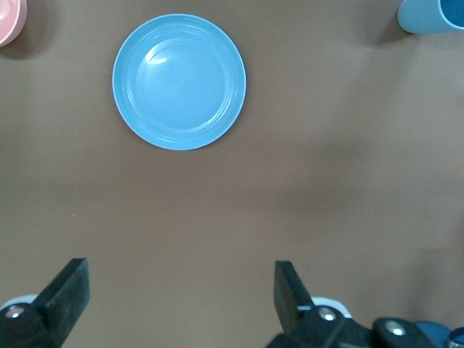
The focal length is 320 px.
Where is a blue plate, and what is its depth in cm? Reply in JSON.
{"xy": [179, 72], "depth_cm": 48.6}
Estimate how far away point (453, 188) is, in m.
0.53
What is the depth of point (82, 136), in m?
0.51
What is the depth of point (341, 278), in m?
0.57
